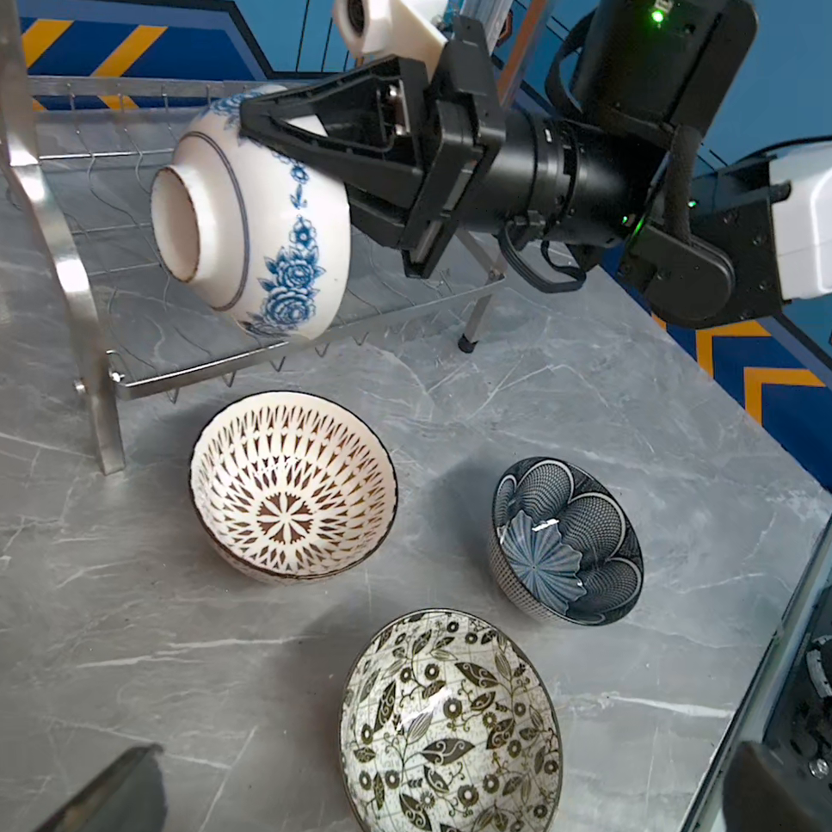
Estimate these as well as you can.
<question>Quick sanity check: is the lattice bowl located at (291, 466) closer than 20 centimetres to the end effector tips? Yes or no?</question>
<answer>no</answer>
<question>From the tips of the fingers, how far forward along the approach axis is the floral bowl located at (452, 753)?</question>
<answer>15.1 centimetres</answer>
<question>How far must the arm move sideways so the gripper is aligned with the floral bowl located at (452, 753)?</question>
<answer>0.2 centimetres to the right</answer>
